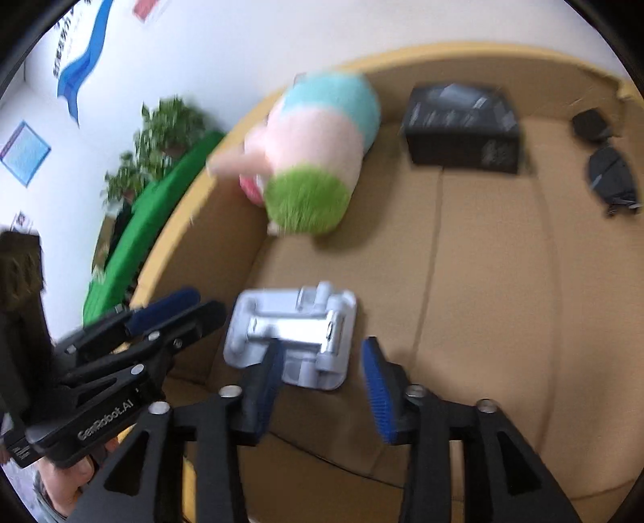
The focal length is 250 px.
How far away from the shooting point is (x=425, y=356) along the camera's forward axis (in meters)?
0.128

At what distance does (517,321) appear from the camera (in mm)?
107

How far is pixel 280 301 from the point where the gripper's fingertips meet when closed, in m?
0.060

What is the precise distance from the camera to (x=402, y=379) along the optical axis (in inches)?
3.31

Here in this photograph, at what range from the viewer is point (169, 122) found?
2.407ft

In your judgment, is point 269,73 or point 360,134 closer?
point 360,134

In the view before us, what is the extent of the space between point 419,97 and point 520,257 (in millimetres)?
168

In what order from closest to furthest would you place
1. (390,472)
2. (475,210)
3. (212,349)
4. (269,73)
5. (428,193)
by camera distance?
(390,472) → (475,210) → (428,193) → (212,349) → (269,73)

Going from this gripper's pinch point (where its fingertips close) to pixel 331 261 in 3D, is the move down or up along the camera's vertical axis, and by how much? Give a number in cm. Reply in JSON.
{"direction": "up", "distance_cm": 5.0}

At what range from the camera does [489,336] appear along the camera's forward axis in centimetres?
11.3

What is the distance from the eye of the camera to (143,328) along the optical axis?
132 mm

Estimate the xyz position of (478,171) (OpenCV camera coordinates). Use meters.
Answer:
(0.129, -0.089, 0.159)

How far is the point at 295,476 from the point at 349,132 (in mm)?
230

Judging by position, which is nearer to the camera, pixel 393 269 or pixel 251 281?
pixel 393 269

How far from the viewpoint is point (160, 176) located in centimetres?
96.5

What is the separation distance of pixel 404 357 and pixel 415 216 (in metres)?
0.104

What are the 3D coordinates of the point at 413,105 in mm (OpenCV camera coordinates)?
(81, -154, 168)

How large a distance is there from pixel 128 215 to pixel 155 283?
4.617 feet

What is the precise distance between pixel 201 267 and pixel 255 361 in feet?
0.309

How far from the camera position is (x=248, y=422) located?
0.066 m

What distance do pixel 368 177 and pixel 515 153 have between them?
13.8 cm

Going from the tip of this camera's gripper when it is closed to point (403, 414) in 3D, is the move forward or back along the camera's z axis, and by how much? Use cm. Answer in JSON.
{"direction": "back", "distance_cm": 6.2}

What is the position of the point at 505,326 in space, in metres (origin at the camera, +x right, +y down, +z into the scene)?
(0.104, 0.027, 0.110)

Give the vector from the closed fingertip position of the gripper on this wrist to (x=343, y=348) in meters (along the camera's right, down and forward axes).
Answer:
(0.012, 0.005, 0.012)

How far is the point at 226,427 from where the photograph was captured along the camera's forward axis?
0.058 metres

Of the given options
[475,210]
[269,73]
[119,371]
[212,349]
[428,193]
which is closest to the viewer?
[119,371]

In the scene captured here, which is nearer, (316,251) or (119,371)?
(119,371)
